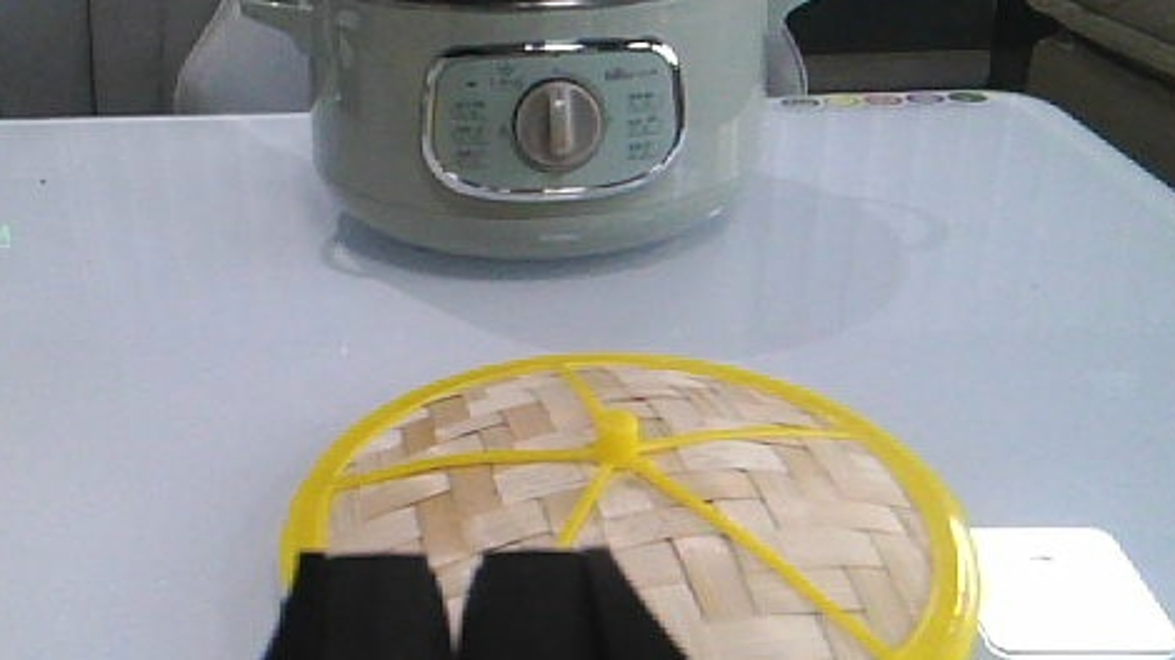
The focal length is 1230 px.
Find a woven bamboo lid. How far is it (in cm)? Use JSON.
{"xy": [791, 546], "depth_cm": 36.3}
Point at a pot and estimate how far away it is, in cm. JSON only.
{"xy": [536, 51], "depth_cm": 54.8}
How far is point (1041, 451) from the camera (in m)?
0.461
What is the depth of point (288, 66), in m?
0.971
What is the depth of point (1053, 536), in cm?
41.4
